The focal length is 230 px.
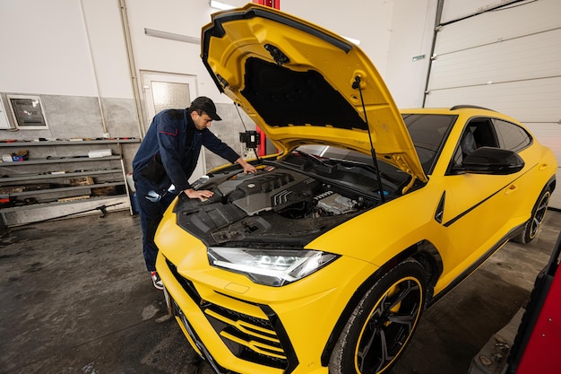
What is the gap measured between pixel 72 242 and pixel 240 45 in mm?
3353

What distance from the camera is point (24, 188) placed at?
3424mm

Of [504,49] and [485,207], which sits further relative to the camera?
[504,49]

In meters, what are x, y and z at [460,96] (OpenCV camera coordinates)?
(4.08, -2.06, 5.24)

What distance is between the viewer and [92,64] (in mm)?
3660

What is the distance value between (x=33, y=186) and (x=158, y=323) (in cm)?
354

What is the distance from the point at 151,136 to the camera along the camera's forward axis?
2.01 m

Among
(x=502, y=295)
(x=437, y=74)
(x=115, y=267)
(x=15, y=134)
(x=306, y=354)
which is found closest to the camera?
(x=306, y=354)

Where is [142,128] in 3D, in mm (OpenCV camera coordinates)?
(-2508, -1062, 4207)

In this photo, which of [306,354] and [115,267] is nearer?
[306,354]

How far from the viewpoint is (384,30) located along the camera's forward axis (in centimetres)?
666

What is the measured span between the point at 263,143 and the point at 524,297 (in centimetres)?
407

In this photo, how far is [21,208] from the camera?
331 cm

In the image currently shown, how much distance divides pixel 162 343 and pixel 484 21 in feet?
24.1

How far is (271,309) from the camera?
852 millimetres

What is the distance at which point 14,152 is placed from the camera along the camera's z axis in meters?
3.45

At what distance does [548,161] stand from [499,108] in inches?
133

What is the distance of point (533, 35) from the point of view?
414 cm

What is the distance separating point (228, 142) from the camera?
5094 mm

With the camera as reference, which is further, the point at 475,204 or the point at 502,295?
the point at 502,295

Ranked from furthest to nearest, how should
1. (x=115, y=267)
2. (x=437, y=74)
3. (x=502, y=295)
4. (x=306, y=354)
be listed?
(x=437, y=74), (x=115, y=267), (x=502, y=295), (x=306, y=354)

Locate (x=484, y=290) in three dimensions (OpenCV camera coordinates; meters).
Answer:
(1.74, 0.88, 1.97)

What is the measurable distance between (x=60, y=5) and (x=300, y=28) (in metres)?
4.53
